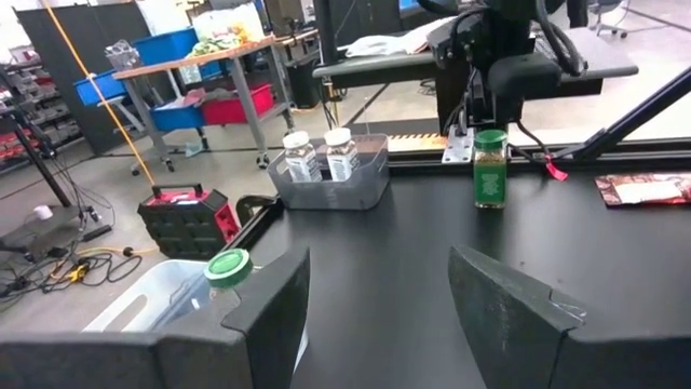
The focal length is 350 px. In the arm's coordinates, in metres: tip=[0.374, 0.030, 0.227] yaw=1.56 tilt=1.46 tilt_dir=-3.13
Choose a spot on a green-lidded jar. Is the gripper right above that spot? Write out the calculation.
Green-lidded jar: pixel (490, 144)
Going straight down, the gripper lands: below the picture
Offset right in the picture ≈ 0.162 m
Offset up in the picture ≈ 0.361 m
Picture right, in the arm's axes = (cos(yaw), sin(yaw)) = (cos(1.56), sin(1.56)) = (0.011, 1.000)
Picture up, in the arm's axes = (-sin(yaw), cos(yaw)) = (-1.000, 0.011)
Move = offset right · picture right + offset up · picture up = 0.162 · (0.011, 1.000) + 0.361 · (-1.000, 0.011) = (-0.359, 0.166) m
New position = tip + move = (0.374, 0.030) + (-0.359, 0.166) = (0.015, 0.196) m
Length of the move = √((-0.359)² + 0.166²) = 0.396 m
Lined up (within 0.02 m)? 0.396 ≥ 0.02, so no
